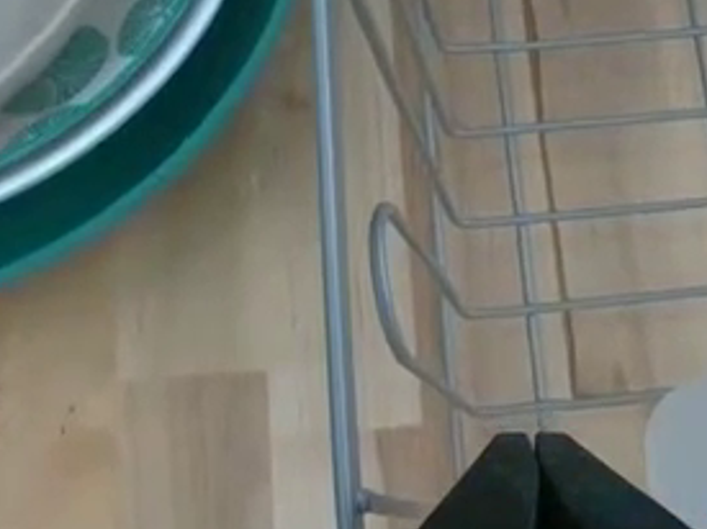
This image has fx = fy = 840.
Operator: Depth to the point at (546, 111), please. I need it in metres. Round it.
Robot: 0.26 meters
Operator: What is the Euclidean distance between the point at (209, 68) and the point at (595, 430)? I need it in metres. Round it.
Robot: 0.15 meters
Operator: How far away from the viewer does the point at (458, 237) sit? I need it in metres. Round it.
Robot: 0.25 meters
